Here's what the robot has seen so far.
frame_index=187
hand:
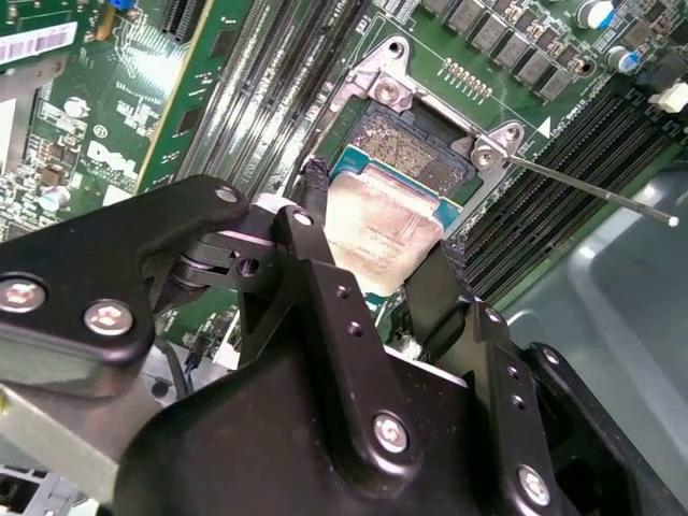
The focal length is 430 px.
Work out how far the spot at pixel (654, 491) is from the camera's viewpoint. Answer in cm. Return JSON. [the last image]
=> {"result_cm": 8.1}
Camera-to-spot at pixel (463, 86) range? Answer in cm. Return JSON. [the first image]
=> {"result_cm": 15.7}
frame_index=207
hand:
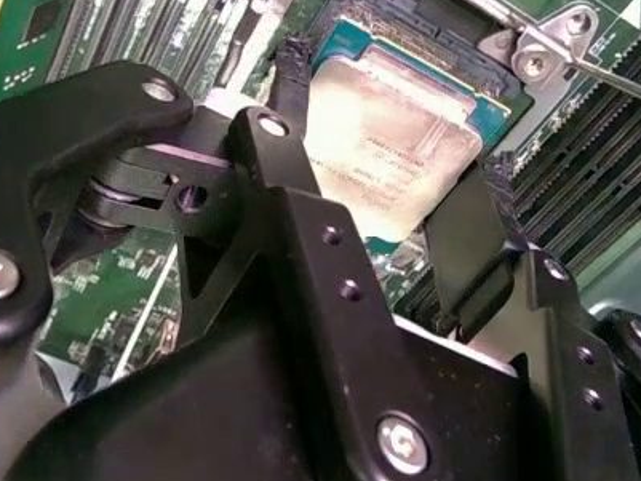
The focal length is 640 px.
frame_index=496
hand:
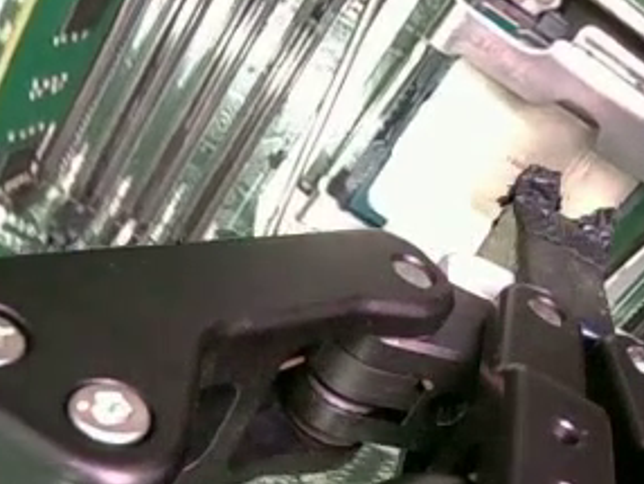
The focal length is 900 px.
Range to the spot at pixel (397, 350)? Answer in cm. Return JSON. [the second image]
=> {"result_cm": 7.4}
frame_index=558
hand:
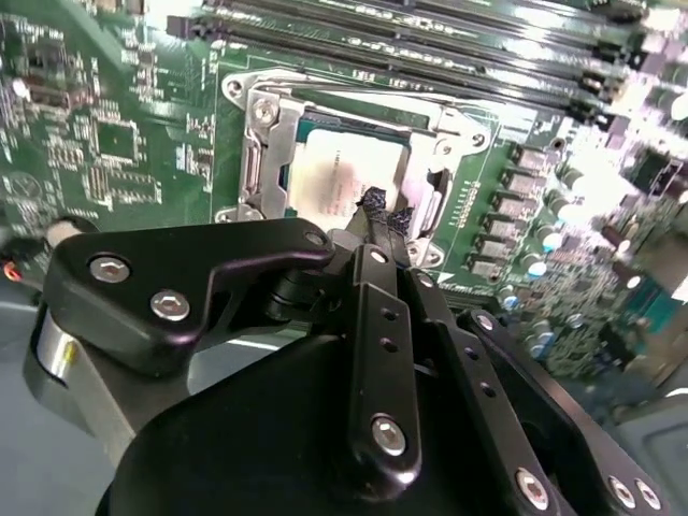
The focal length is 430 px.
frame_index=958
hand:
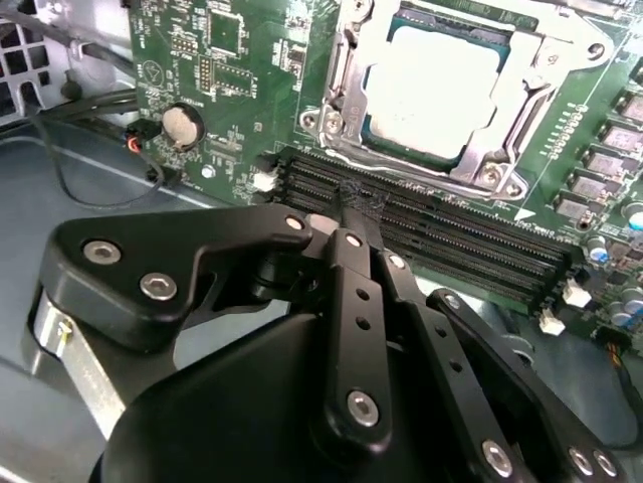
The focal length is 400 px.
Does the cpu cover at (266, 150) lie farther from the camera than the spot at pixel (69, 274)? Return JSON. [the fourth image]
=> {"result": true}
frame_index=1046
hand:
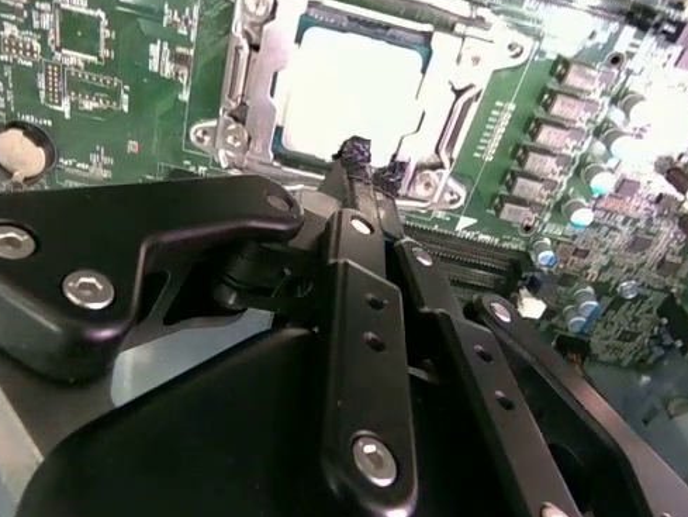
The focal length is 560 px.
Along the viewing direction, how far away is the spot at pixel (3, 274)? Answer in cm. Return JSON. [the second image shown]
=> {"result_cm": 6.4}
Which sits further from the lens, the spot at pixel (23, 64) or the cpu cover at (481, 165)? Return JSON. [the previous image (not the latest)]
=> {"result": "spot at pixel (23, 64)"}
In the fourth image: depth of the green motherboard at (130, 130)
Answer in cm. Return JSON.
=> {"result_cm": 16.6}
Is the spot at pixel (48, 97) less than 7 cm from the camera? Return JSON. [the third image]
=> {"result": false}
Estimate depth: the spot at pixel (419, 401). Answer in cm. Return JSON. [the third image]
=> {"result_cm": 11.1}
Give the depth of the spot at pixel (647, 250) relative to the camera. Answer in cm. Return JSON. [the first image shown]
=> {"result_cm": 16.8}
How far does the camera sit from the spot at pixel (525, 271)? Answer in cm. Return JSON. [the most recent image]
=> {"result_cm": 21.5}
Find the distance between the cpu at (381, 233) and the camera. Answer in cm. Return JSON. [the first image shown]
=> {"result_cm": 14.7}
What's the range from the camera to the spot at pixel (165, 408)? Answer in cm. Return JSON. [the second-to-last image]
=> {"result_cm": 5.6}
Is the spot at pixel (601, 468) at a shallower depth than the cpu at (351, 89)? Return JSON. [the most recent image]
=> {"result": true}
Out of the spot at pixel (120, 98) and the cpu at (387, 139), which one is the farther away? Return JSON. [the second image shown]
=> {"result": "cpu at (387, 139)"}
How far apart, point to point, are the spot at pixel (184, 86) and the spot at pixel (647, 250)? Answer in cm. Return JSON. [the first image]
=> {"result_cm": 18.1}
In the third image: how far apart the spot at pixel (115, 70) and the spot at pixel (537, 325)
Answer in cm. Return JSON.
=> {"result_cm": 10.2}
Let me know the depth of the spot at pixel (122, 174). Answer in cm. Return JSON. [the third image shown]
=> {"result_cm": 19.0}
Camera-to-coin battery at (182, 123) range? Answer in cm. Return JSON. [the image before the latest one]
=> {"result_cm": 20.0}
